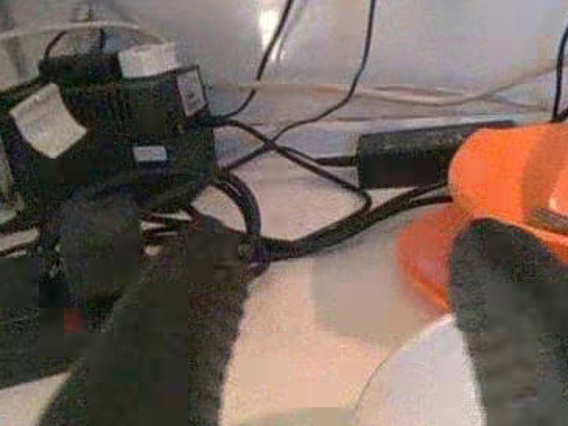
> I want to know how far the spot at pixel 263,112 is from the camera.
58.7 cm
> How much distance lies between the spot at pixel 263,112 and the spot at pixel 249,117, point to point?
1.4 cm
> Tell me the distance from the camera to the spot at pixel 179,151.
52.3 cm
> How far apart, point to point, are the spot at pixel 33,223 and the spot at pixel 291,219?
22.0 cm
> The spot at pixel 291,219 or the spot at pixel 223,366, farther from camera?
the spot at pixel 291,219
